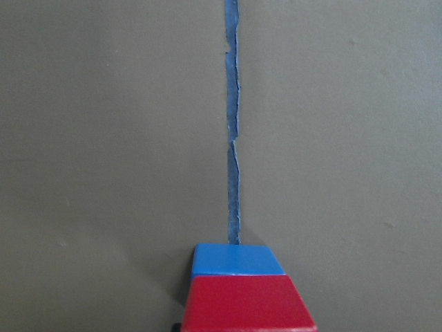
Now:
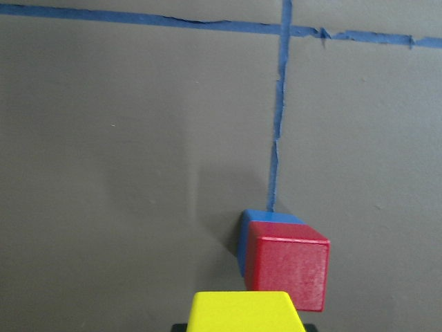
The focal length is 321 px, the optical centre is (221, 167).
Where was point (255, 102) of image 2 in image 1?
[197, 87]
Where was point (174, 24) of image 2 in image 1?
out of view
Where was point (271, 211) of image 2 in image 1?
[236, 243]
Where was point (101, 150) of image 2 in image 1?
out of view
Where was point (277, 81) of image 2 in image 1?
[226, 54]
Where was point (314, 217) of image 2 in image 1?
[298, 246]
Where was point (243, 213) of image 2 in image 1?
[194, 251]
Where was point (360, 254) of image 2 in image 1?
[369, 293]
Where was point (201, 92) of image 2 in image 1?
[116, 80]
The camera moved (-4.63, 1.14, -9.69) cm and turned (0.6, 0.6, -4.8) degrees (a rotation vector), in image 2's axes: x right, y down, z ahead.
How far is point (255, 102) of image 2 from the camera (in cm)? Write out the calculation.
Match in image 1: (197, 87)
Lens distortion: small
Without the rotation = (197, 87) rotated by (-0.6, -0.6, 4.8) degrees = (200, 89)
Shift in x = 200 - 255 = -55 px
Pixels from centre = 200 - 221 = -21 px
Depth = (focal length * move right - pixels from centre * move ahead) / shift = (321 * (-4.63) - (-21) * (-9.69)) / (-55) = (-1486.23 - 203.49) / (-55) = -1689.72 / (-55) = 30.7 cm
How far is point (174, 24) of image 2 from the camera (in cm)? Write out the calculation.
Match in image 1: out of view, so can't triangulate
Estimated depth ~ 30.1 cm
